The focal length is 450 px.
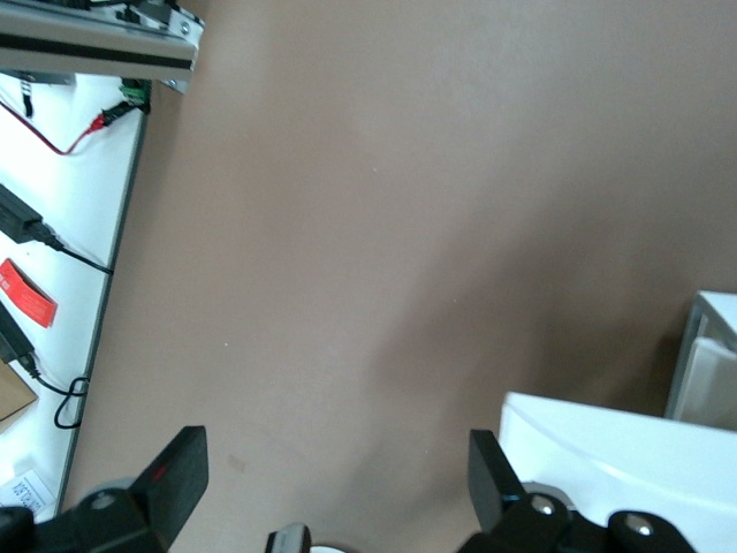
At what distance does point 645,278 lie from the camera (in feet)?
1.402

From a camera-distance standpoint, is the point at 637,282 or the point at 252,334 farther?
the point at 252,334

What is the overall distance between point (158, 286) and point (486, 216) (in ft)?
1.484

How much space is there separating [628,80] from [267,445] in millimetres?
630

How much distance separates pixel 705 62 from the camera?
0.358 meters

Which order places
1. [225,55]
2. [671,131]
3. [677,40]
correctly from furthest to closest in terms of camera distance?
[225,55], [671,131], [677,40]

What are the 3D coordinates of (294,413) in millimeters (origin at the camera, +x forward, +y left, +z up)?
(624, 108, -189)

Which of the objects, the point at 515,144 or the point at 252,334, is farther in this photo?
the point at 252,334

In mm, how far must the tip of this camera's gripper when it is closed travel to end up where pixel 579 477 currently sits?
117

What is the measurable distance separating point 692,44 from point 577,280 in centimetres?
21.7

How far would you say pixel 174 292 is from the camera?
0.613 metres

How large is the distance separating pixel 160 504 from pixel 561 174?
41.3 cm

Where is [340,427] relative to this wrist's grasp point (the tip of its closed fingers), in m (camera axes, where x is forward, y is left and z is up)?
(0.445, 0.032, -0.145)

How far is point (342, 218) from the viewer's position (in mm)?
500

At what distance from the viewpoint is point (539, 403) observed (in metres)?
0.238

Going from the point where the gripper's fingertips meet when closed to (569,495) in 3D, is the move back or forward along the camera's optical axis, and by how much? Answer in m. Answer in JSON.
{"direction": "forward", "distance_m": 0.043}

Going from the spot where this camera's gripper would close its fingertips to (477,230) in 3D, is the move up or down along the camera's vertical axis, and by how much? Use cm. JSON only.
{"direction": "up", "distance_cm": 10.9}

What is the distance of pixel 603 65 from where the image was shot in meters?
0.378

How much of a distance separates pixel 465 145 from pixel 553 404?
0.918 ft

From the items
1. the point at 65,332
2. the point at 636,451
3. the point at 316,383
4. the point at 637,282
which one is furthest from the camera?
the point at 65,332

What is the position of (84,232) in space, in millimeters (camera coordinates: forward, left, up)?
(612, 397, 64)

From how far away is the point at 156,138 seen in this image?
0.536 m

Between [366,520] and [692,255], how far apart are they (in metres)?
0.546

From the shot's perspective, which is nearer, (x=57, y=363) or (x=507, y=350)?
(x=507, y=350)

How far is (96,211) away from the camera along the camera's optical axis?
0.594 meters

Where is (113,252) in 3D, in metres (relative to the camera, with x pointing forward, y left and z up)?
(0.621, 0.362, 0.036)

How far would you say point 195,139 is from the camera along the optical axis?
521 mm
